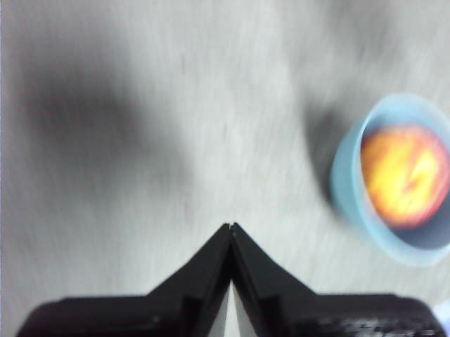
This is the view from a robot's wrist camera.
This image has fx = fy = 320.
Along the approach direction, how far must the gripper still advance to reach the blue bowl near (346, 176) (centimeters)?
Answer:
10
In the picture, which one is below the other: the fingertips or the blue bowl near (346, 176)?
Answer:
the fingertips
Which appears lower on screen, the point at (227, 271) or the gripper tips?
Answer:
the point at (227, 271)
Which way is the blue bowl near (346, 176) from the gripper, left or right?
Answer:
right
